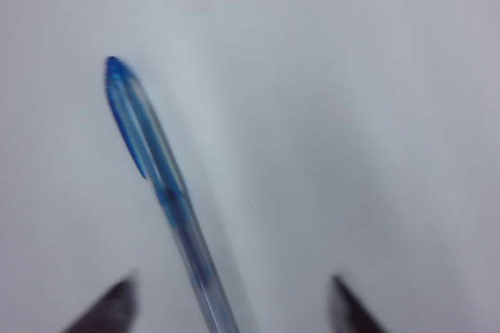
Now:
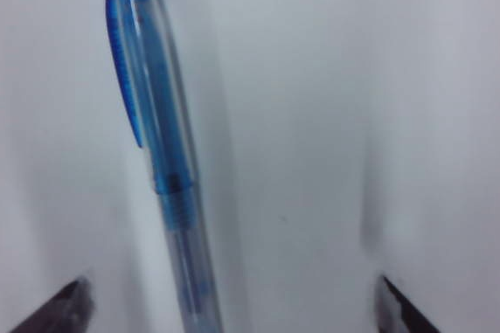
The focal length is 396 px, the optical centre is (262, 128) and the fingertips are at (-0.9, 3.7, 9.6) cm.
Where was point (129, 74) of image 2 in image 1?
[128, 131]
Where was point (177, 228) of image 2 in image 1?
[179, 226]
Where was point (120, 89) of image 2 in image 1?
[125, 142]
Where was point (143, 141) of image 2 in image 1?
[145, 173]
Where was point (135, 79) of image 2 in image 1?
[132, 133]
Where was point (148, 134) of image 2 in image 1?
[147, 167]
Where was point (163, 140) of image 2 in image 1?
[157, 168]
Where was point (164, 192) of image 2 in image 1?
[165, 203]
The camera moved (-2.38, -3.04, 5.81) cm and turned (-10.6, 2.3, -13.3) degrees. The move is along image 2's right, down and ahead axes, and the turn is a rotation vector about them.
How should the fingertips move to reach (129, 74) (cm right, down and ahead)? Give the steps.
Same point in image 1: (128, 131)
Lens distortion: small
Without the rotation = (128, 131) rotated by (10.6, -2.3, 13.3) degrees = (118, 23)
Disparity in y = 23 - 74 = -51 px
Pixels from centre = 23 - 128 = -105 px
Depth = (focal length · move down - pixels from centre · move ahead) / disparity = (396 · (-3.04) - (-105) · 5.81) / (-51) = (-1203.84 - (-610.05)) / (-51) = -593.79 / (-51) = 11.6 cm
Right of the camera = (x - centre x) · depth / focal length = (129 - 262) · 11.6 / 396 = -3.9 cm
Down from the camera = (y - centre y) · depth / focal length = (74 - 128) · 11.6 / 396 = -1.6 cm
From the fingertips = (right, down, depth) - fingertips = (-3.9, -1.6, 11.6) - (-0.9, 3.7, 9.6) = (-3.0, -5.3, 2.0) cm
Between the fingers? no
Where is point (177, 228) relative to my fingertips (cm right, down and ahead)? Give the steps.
Same point in image 1: (179, 226)
Lens distortion: small
Without the rotation = (179, 226) rotated by (10.6, -2.3, 13.3) degrees = (153, 129)
Disparity in y = 129 - 228 = -99 px
Pixels from centre = 129 - 128 = 1 px
Depth = (focal length · move down - pixels from centre · move ahead) / disparity = (396 · (-3.04) - 1 · 5.81) / (-99) = (-1203.84 - 5.81) / (-99) = -1209.65 / (-99) = 12.2 cm
Right of the camera = (x - centre x) · depth / focal length = (177 - 262) · 12.2 / 396 = -2.6 cm
Down from the camera = (y - centre y) · depth / focal length = (228 - 128) · 12.2 / 396 = 3.1 cm
From the fingertips = (right, down, depth) - fingertips = (-2.6, 3.1, 12.2) - (-0.9, 3.7, 9.6) = (-1.7, -0.6, 2.6) cm
Between the fingers? no
